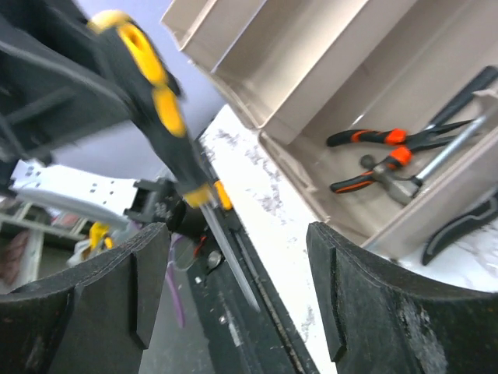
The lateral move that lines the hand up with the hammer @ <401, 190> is 161 millimetres to the right.
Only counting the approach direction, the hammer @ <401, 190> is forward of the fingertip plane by 116 millimetres.
